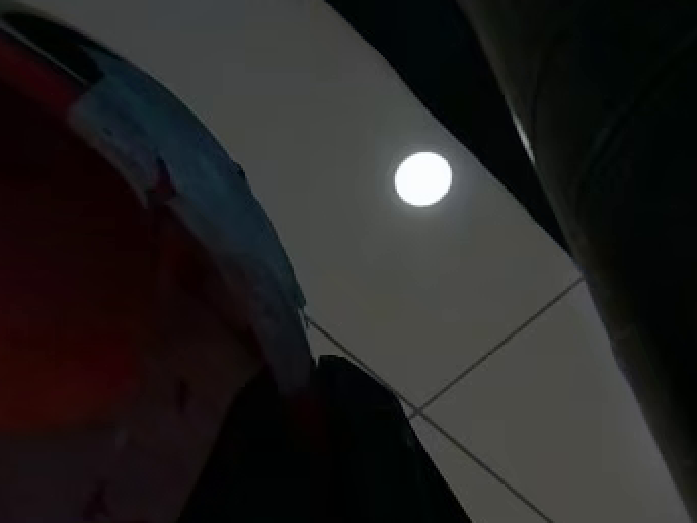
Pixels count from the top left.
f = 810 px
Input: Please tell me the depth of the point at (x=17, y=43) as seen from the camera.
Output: It's about 7.5cm away.
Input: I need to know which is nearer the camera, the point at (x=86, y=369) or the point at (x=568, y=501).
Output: I'd say the point at (x=86, y=369).
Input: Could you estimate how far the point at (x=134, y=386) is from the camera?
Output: It's 15.7cm away.
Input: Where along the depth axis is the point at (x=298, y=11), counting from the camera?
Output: 64.2cm or so.
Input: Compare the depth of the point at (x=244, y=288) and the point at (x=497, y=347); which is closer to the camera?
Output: The point at (x=244, y=288) is nearer.
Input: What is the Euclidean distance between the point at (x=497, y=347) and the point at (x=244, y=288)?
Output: I get 72.8cm.
